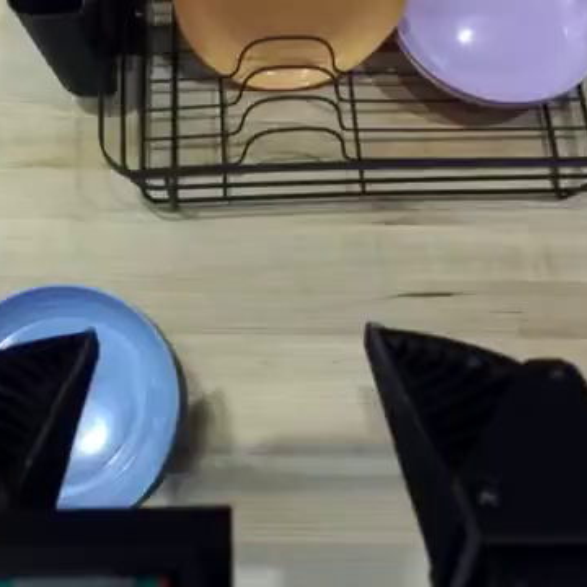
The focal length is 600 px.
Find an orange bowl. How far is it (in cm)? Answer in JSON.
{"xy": [278, 43], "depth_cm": 48.0}
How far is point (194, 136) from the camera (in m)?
0.501
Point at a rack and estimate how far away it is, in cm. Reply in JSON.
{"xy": [366, 137], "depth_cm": 50.4}
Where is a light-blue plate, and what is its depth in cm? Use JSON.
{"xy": [134, 405], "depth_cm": 43.8}
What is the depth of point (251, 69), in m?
0.496
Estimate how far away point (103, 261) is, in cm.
47.3
